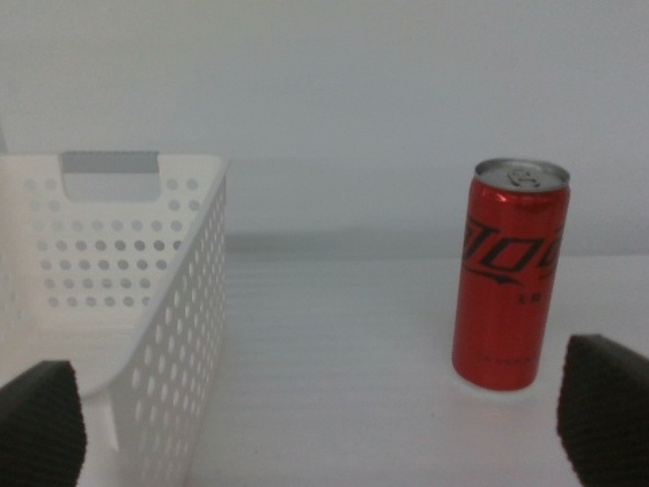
> The dustbin @ (65, 271): still ahead of the fingertips after they advance 20 cm in the direction they face? Yes or no?
yes
> Is the red can @ (511, 277) found on the right side of the jaws from the camera's view? Yes or no?
yes
> Give me the range from the camera to the red can @ (511, 277). Report lengths in cm. Roughly is fine.
36
> What direction, left or right, puts the gripper in line with the dustbin @ (65, 271)?
left
